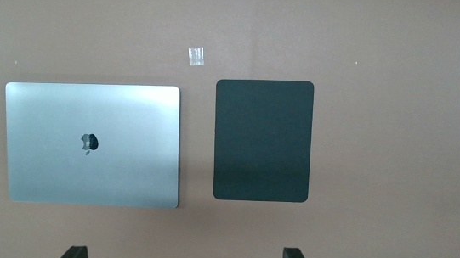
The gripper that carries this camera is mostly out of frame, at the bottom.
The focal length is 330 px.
tool tip to the small white scrap, distance please
Options: 28.4cm | 43.0cm | 65.2cm
43.0cm
